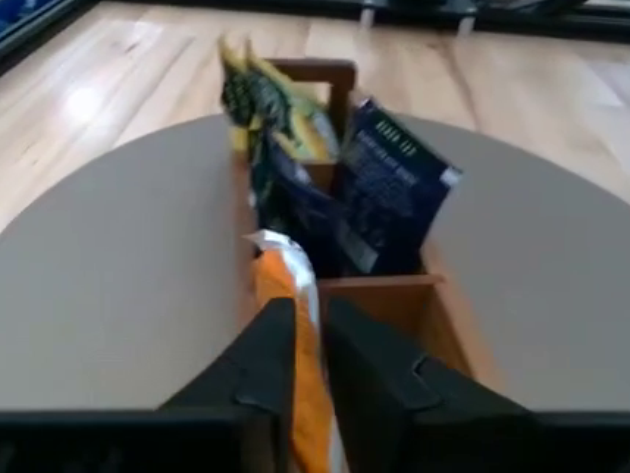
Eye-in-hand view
### Estimate the camera's range to pixel column 63, row 194. In cm, please.
roughly 26.3 cm

### Is pixel column 519, row 318 farther from the camera than pixel column 290, row 215, or is it the other way around?
pixel column 519, row 318

### Which one is more distant from the lens: pixel column 18, row 337 or pixel column 46, row 207?
pixel column 46, row 207

### In three-dimensional space, how far apart are pixel column 46, row 207 and pixel column 18, row 337? In cm, please.
roughly 9.0 cm

### Depth of pixel column 223, row 187 from the viewer? In cm, please.
roughly 28.4 cm

### Tell me how far into the scene pixel column 599, row 69 sits, measured from the camera. In cm, please.
roughly 48.7 cm

### Give the 3D distance separating pixel column 223, row 187 and pixel column 63, row 194. In cm, please.
roughly 9.3 cm

